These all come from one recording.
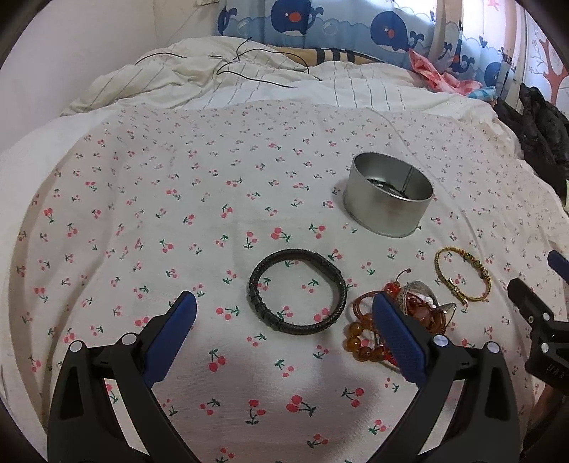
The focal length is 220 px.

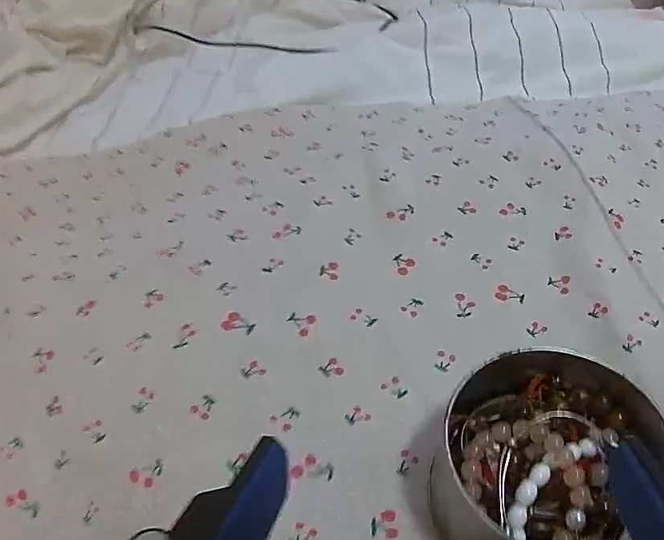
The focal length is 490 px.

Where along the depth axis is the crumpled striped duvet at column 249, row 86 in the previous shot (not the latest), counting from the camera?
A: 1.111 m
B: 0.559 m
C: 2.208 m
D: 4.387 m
B
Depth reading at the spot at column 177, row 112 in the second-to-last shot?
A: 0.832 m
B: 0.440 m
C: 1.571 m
B
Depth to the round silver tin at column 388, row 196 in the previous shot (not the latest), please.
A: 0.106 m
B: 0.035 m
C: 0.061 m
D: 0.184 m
D
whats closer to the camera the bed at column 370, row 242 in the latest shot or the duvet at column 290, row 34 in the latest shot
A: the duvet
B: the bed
B
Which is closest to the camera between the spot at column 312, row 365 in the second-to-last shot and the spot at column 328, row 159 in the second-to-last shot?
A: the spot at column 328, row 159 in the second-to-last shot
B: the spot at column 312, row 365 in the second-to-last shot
B
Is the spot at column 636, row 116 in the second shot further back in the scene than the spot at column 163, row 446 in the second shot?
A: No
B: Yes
B
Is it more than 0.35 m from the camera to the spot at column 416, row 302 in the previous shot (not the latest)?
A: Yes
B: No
B
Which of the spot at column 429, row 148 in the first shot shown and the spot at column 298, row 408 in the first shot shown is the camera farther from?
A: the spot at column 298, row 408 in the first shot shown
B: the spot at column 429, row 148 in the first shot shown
B
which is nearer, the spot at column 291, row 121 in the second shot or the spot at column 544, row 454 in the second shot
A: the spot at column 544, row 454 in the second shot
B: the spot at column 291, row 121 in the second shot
A
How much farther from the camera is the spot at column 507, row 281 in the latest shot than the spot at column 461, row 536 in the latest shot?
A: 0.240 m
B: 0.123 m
B
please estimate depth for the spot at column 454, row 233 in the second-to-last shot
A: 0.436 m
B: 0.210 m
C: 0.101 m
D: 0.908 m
B
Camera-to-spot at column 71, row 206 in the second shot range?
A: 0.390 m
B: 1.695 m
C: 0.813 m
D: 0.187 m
A
